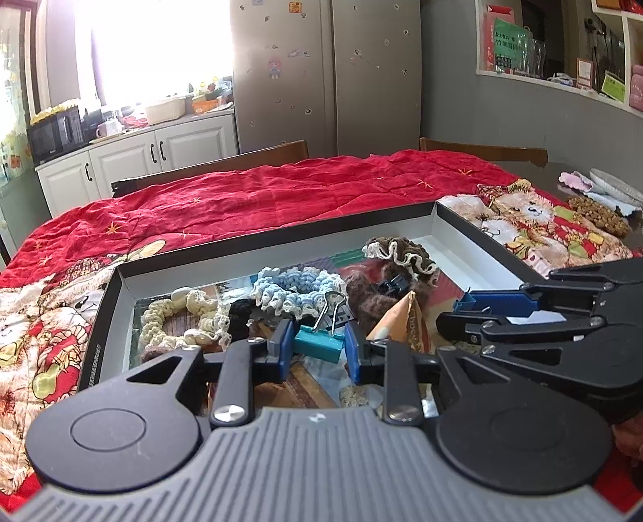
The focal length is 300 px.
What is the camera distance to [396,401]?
6.5 centimetres

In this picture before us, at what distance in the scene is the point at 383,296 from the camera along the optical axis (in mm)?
182

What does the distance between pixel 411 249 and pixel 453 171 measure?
0.374 metres

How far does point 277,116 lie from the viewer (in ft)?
3.931

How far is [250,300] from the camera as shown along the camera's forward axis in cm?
19.1

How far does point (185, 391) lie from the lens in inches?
2.77

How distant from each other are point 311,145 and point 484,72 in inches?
33.64

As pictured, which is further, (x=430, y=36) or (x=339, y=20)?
(x=430, y=36)

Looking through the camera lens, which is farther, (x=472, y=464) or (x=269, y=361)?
(x=269, y=361)

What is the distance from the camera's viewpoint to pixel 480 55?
91.3 cm

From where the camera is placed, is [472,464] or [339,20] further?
[339,20]

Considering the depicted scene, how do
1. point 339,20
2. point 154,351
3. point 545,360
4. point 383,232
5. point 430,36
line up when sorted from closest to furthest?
point 545,360 < point 154,351 < point 383,232 < point 339,20 < point 430,36

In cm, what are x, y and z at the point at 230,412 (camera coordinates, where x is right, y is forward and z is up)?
(-2.1, 6.1, -3.7)

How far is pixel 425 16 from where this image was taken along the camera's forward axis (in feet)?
3.604

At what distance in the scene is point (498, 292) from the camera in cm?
17.0

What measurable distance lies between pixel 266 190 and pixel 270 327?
275 mm

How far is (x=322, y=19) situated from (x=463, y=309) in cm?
133.9

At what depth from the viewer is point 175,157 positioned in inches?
57.82

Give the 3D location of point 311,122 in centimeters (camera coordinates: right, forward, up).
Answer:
(-3.1, 124.7, 59.4)

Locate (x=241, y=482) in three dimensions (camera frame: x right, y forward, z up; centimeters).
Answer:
(-1.3, 4.0, -4.0)

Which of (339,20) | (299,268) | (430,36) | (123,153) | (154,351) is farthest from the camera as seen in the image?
(123,153)

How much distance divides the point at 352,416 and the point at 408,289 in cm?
14.3

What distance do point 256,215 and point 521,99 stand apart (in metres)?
1.091
